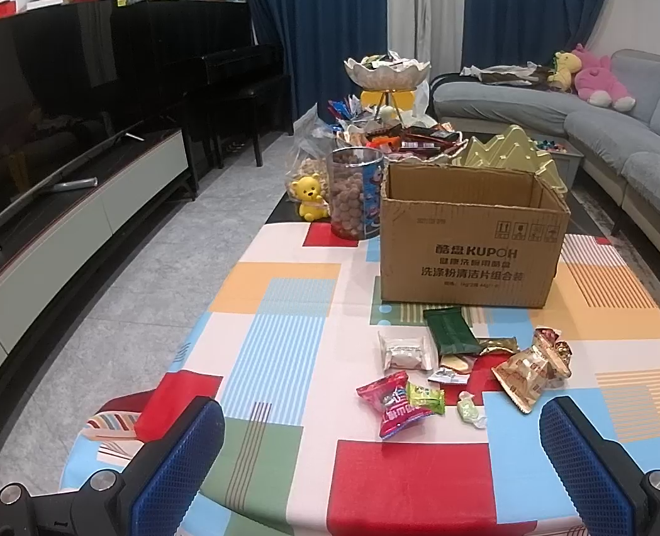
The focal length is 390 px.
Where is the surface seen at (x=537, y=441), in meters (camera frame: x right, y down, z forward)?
(0.207, 0.177, 0.323)

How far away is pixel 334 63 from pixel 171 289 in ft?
6.810

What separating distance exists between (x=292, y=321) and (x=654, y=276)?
55.42 inches

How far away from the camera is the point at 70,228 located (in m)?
1.111

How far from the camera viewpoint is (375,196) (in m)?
0.635

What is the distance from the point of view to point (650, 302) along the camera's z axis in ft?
1.522

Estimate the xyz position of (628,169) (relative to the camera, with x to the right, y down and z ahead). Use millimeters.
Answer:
(1135, -408, 1134)

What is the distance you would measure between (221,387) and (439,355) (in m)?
0.262

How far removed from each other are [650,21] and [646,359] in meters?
2.956

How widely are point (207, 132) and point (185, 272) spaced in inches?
45.01

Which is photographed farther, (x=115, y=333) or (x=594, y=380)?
(x=115, y=333)

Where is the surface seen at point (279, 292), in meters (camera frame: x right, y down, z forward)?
(-0.076, 0.036, 0.572)

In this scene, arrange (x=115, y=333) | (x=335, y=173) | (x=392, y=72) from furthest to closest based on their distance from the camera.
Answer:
(x=115, y=333) → (x=392, y=72) → (x=335, y=173)

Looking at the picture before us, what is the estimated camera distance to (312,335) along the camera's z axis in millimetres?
493

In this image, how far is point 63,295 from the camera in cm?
110.2

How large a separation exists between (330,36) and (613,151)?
2058 millimetres

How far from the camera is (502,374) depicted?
15.16 inches

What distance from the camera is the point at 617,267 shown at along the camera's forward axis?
0.548 m

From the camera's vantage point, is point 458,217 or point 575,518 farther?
point 458,217

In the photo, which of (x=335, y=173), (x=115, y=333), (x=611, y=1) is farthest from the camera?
(x=611, y=1)

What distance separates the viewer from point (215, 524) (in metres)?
0.264

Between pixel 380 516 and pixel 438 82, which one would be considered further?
pixel 438 82

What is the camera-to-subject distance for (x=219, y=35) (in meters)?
2.219
